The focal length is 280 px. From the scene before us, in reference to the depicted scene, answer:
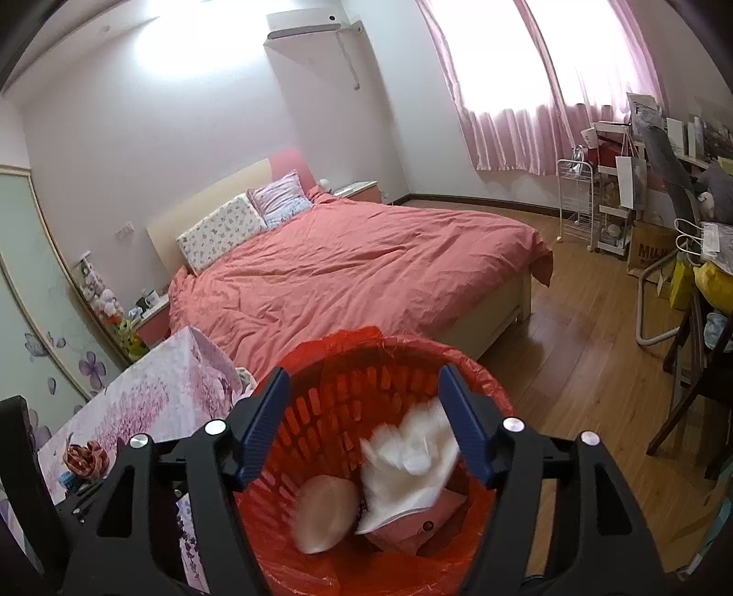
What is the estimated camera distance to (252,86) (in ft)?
5.916

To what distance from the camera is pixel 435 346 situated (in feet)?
0.860

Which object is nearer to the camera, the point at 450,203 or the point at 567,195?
the point at 567,195

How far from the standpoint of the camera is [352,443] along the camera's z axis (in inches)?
14.12

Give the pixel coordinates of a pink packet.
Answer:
(412, 527)

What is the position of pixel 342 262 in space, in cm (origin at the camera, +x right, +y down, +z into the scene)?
(-9.6, -14.7, 112.1)

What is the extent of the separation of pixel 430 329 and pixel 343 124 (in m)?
2.482

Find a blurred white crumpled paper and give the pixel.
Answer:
[407,463]

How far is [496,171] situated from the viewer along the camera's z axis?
2064 mm

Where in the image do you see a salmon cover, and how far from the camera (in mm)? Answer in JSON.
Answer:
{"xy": [358, 271], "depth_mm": 1012}

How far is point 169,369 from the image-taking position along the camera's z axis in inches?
14.85

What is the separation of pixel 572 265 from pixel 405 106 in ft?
7.140

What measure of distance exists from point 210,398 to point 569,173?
1968mm

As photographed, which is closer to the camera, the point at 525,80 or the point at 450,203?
the point at 525,80

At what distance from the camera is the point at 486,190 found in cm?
226.8

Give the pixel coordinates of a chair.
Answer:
(687, 366)

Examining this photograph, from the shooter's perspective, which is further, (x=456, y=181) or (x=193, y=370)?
(x=456, y=181)

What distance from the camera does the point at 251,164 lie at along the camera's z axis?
2.059 metres

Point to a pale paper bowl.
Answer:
(325, 513)

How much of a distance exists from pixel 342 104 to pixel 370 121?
36.5cm

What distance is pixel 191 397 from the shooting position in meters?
0.308

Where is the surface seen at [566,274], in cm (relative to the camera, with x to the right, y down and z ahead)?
(109.8, -13.2, 127.2)
